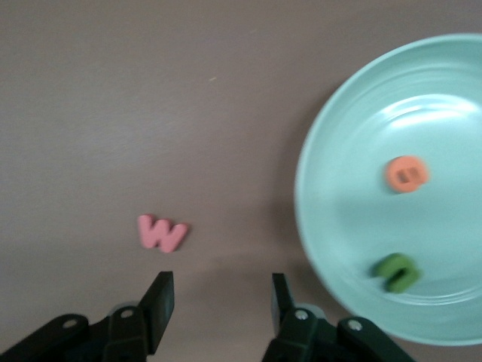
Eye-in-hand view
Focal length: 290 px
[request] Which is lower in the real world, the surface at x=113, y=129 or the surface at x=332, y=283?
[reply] The surface at x=113, y=129 is lower.
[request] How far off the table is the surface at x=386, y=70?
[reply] Its height is 1.8 cm.
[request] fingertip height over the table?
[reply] I'd estimate 5.7 cm.
